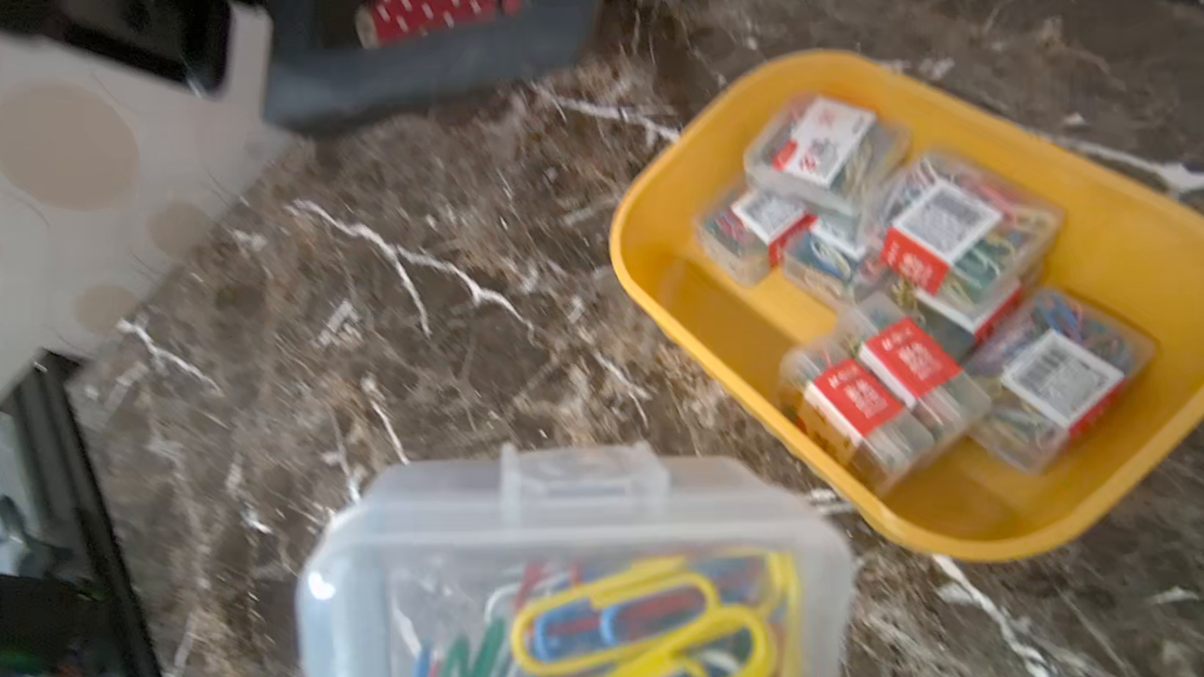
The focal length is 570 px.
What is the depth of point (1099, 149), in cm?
30.3
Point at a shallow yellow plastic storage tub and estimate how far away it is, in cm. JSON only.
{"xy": [1143, 259], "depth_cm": 23.7}
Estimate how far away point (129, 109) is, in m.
0.532
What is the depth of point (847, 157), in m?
0.291
